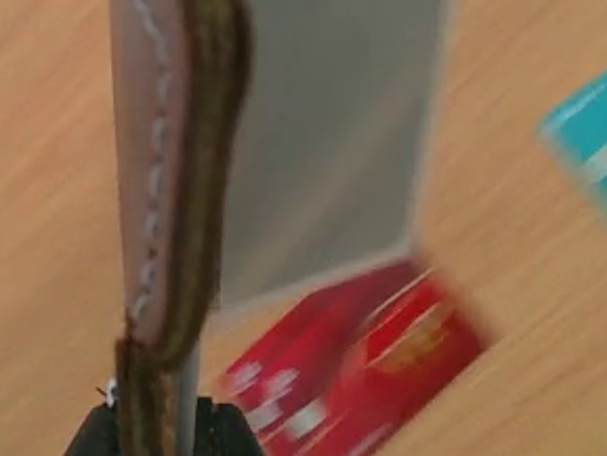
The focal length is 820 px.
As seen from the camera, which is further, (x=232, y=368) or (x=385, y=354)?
(x=232, y=368)

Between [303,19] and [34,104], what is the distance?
377 millimetres

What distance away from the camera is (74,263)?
0.415m

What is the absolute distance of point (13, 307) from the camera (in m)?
0.431

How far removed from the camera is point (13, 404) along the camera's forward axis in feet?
1.357

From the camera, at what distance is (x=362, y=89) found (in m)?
0.143

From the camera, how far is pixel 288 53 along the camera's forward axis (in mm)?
127

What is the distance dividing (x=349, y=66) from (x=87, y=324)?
0.296 metres

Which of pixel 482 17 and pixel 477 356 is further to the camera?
pixel 482 17

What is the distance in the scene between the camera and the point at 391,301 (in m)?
0.321

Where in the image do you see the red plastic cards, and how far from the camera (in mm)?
(356, 375), 322 mm

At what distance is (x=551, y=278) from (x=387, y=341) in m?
0.062

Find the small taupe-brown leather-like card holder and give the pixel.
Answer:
[171, 112]

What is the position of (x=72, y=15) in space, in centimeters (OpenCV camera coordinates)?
(-13.6, -12.6, 46.7)

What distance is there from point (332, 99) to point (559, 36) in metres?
0.199

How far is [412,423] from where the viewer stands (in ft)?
1.006

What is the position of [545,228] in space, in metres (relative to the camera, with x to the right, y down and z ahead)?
(0.081, -0.001, 0.299)

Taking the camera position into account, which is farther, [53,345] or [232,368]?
[53,345]

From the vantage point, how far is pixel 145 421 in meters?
0.073
